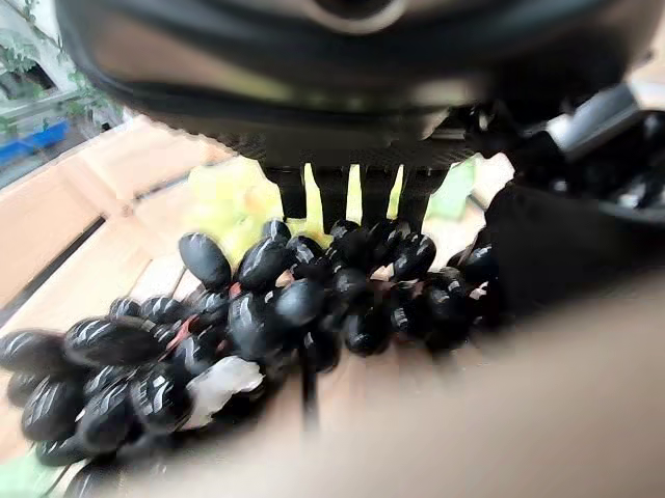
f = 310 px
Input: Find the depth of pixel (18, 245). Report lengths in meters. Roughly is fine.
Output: 0.23 meters
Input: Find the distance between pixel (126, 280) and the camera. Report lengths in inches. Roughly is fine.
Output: 11 inches
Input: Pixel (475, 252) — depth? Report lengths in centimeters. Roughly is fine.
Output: 10 centimeters
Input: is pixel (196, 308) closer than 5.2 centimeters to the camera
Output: no
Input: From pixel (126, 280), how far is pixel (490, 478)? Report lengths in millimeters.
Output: 310 millimeters
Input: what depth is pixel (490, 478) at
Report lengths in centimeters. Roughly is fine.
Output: 7 centimeters
